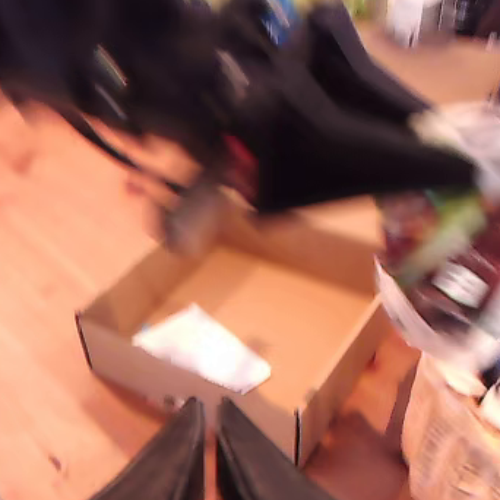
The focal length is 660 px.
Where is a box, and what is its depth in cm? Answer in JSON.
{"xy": [287, 282], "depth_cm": 62.3}
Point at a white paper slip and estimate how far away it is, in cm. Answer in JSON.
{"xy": [190, 338], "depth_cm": 57.4}
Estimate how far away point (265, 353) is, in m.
0.56
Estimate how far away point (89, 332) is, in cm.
51.7
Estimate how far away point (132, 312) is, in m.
0.57
